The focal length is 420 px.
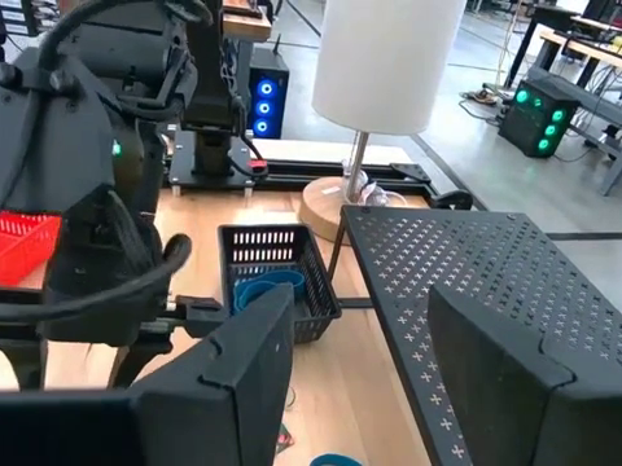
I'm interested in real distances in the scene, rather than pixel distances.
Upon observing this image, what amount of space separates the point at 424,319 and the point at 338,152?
545 mm

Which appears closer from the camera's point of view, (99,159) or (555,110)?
(99,159)

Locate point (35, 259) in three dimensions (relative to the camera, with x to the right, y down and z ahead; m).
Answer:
(-0.297, 0.029, 0.464)

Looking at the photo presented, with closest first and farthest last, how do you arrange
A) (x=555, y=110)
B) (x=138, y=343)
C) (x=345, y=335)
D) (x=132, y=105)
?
(x=132, y=105) < (x=138, y=343) < (x=345, y=335) < (x=555, y=110)

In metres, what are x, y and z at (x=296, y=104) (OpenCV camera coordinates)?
(-0.109, -0.975, 3.184)

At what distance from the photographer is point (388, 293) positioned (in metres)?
0.326

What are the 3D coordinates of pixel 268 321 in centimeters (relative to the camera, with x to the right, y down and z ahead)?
(-0.8, 1.7, 8.1)

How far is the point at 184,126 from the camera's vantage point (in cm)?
61.1

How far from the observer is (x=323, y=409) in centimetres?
38.6

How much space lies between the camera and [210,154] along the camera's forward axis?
0.634 meters

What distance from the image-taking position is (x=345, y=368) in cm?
42.7

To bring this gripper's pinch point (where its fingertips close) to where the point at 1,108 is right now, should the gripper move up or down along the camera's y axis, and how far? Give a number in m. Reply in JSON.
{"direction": "up", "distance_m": 0.075}

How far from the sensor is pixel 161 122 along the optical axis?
244 mm

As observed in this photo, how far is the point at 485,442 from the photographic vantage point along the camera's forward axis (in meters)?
0.077

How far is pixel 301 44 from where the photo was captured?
4.635m

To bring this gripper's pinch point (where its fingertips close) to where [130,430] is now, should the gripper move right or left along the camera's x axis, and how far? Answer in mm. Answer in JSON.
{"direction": "left", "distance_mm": 30}

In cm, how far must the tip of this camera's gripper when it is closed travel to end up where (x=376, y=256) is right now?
25.4

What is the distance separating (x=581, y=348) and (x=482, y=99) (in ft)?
14.487

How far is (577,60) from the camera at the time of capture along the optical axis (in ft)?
11.450

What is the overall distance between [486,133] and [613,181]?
3.445 ft

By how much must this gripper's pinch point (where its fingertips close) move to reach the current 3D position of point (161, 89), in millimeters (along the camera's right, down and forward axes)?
(-101, -100, 136)

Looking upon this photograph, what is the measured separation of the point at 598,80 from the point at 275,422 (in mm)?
4402

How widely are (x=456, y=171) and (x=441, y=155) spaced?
223 millimetres

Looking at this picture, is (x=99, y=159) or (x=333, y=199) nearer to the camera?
(x=99, y=159)

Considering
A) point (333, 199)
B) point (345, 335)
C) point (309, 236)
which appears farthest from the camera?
point (333, 199)

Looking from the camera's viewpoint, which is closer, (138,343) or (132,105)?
(132,105)

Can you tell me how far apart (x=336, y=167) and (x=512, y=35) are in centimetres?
538.6
